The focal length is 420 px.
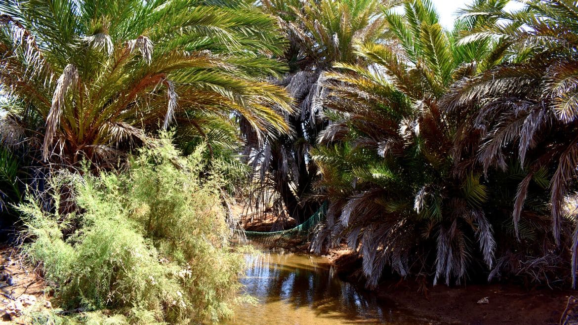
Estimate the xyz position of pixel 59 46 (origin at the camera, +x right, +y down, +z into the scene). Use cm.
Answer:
(-342, -173, 618)

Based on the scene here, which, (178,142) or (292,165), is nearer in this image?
(178,142)

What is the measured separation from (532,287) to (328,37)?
964 centimetres

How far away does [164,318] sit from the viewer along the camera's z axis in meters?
5.18

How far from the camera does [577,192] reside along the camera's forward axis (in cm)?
698

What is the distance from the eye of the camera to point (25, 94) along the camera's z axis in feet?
20.3

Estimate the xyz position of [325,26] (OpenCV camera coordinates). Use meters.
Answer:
(1.23, -4.56, 13.91)

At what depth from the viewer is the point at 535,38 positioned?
591cm

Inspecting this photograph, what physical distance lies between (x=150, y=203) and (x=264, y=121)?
2.99 metres

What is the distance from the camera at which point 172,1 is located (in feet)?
22.0

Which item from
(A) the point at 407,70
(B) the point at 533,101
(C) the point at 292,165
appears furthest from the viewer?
(C) the point at 292,165

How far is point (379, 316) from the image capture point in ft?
23.2

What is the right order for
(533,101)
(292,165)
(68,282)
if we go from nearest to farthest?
(68,282), (533,101), (292,165)

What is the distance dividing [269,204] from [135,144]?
467 inches

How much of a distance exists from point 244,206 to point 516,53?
32.9 ft

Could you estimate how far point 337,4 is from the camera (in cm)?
1402

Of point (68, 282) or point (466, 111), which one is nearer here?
point (68, 282)

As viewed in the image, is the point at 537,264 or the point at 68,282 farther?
the point at 537,264

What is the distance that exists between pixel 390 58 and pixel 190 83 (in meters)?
3.76

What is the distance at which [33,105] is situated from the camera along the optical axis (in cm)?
665

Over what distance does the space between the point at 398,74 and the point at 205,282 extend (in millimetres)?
5076

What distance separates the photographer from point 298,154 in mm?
14422

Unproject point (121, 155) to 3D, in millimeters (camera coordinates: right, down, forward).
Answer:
(-2750, -117, 6812)
